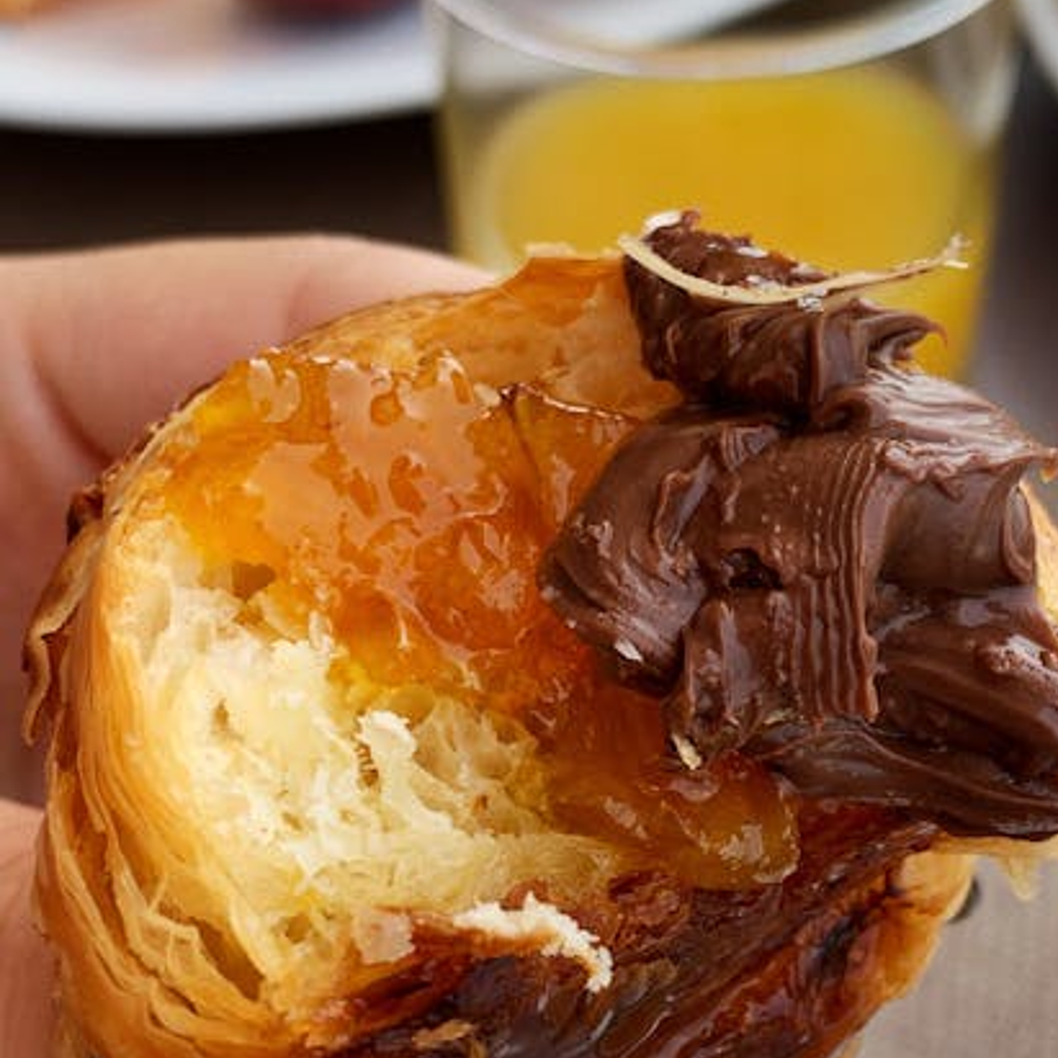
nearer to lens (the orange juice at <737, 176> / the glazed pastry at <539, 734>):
The glazed pastry
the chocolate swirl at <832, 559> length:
2 in
